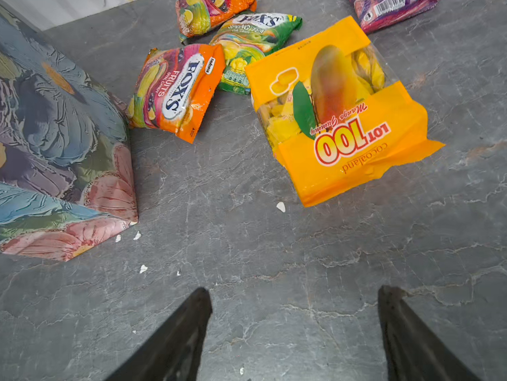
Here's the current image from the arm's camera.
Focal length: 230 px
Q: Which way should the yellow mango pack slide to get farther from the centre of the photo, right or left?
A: right
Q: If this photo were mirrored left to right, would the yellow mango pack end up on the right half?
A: no
